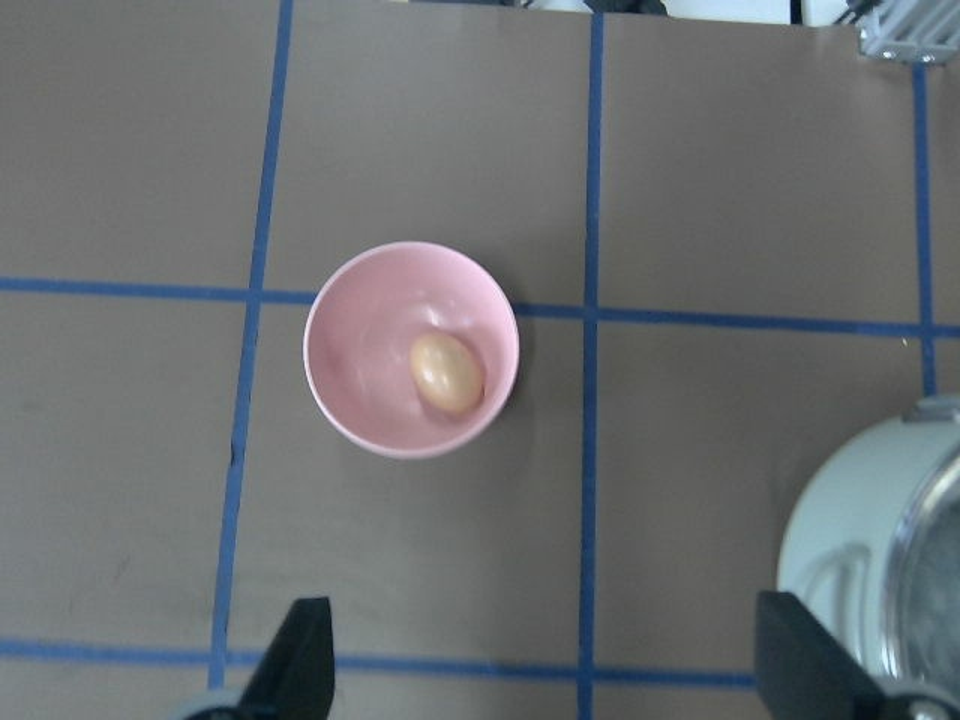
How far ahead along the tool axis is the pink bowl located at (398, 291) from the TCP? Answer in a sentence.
The approach depth from the fingertips to the pink bowl is about 322 mm.
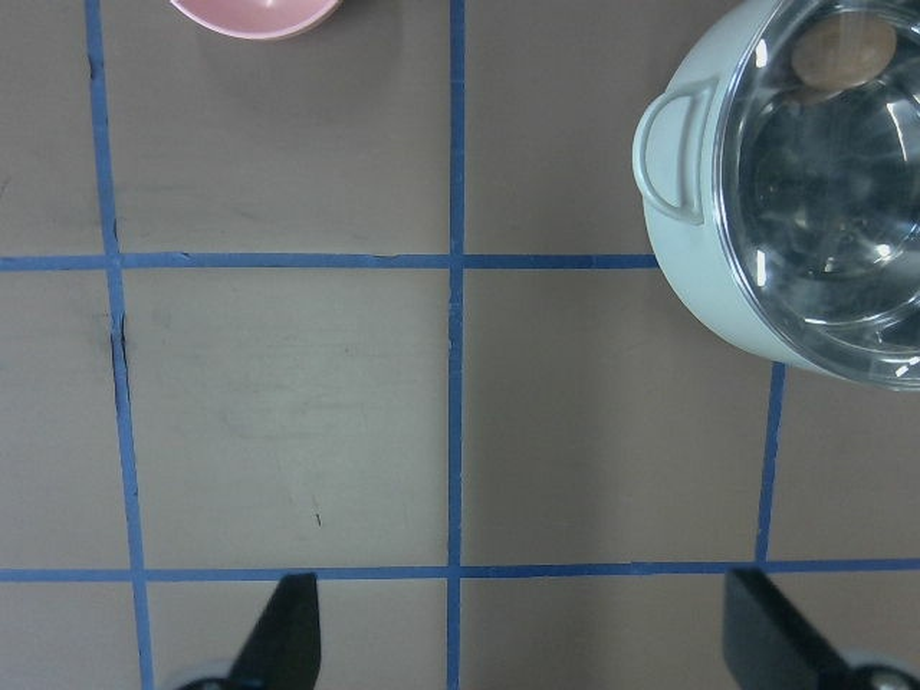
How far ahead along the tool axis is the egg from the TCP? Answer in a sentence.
The approach depth from the fingertips to the egg is about 255 mm.
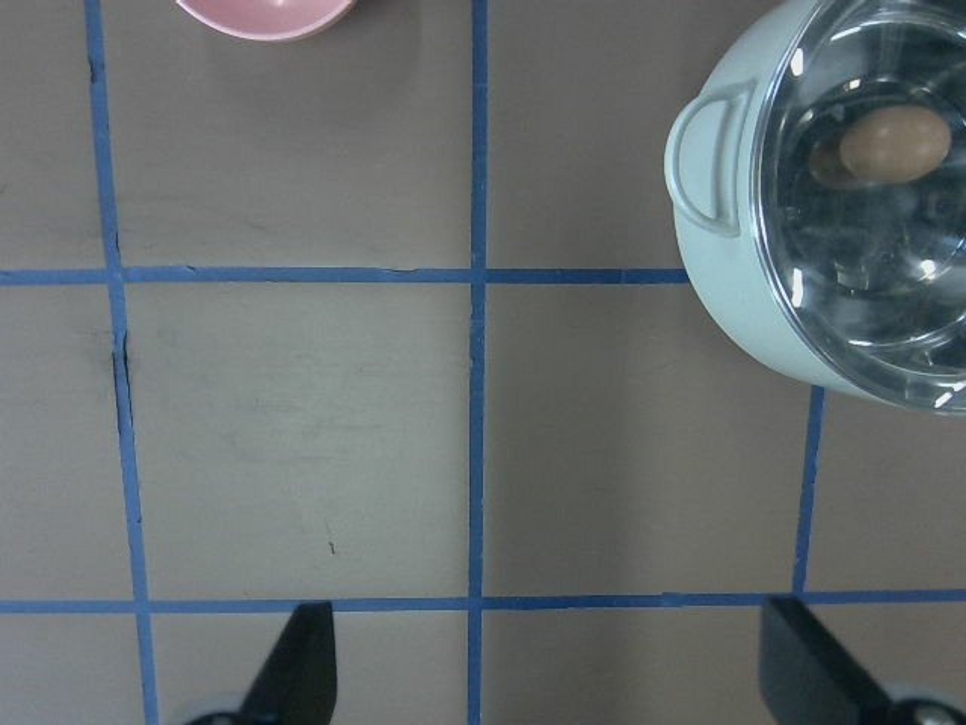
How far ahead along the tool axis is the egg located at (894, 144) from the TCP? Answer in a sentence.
The approach depth from the fingertips to the egg located at (894, 144) is about 239 mm.
